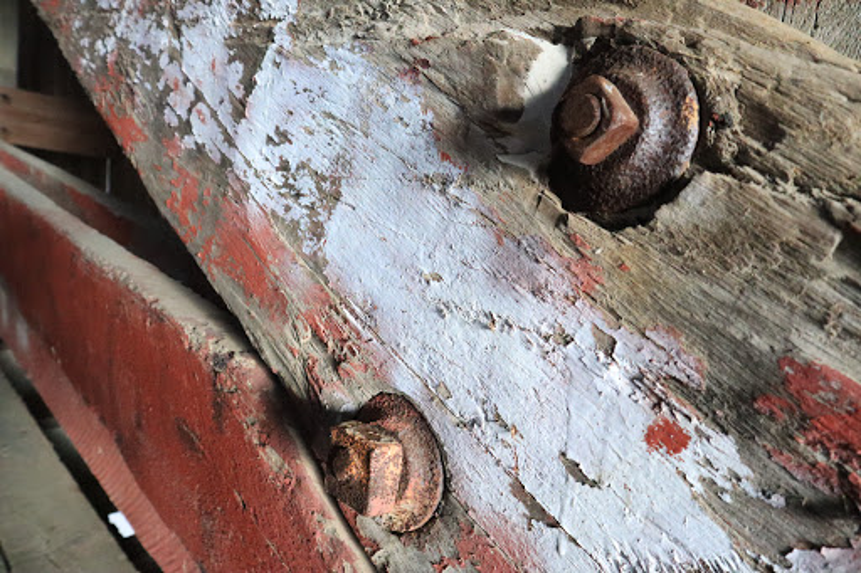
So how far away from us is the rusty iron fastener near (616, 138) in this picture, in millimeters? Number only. 327
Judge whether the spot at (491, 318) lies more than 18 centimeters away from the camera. yes
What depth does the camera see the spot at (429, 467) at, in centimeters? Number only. 41.2
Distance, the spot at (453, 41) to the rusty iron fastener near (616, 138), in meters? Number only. 0.111
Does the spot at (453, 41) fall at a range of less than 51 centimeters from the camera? yes
